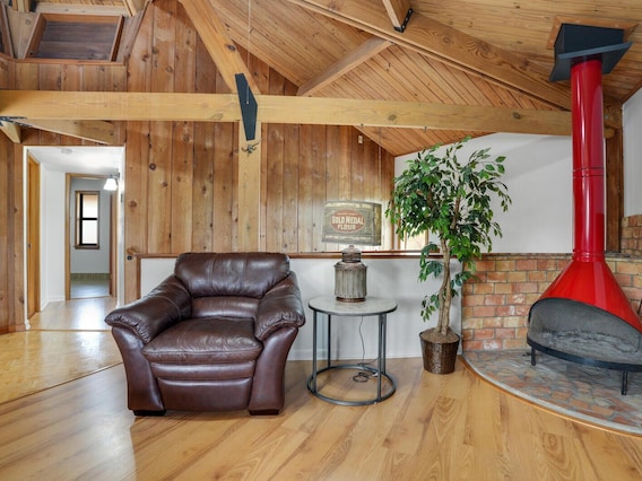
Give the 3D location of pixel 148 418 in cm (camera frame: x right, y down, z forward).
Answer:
(-98, 102, 215)

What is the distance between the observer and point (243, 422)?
210 cm

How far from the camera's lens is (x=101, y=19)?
4385 millimetres

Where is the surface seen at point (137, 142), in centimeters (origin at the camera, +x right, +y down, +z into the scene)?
(-217, -115, 446)

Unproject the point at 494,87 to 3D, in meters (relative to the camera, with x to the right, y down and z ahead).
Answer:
(1.58, -1.39, 3.36)

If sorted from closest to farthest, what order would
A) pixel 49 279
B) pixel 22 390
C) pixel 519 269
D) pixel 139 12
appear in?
pixel 22 390, pixel 519 269, pixel 139 12, pixel 49 279

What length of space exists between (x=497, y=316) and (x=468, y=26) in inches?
92.2

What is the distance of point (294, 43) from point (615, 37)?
2.92 meters

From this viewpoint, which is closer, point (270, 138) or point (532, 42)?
point (532, 42)

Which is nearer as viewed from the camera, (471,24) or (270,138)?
(471,24)

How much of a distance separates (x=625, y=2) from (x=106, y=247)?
349 inches

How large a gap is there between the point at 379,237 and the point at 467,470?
134 cm

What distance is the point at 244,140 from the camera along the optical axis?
3116mm

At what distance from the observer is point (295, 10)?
143 inches

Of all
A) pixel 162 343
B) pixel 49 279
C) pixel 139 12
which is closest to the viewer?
pixel 162 343

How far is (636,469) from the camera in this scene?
5.50 feet

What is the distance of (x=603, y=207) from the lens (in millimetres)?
2350

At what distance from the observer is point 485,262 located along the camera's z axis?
316 cm

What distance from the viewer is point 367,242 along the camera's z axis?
7.93 feet

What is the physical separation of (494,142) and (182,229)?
369 cm

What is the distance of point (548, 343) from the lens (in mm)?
2526

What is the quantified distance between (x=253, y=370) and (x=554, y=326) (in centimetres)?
206

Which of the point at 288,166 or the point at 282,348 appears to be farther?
the point at 288,166
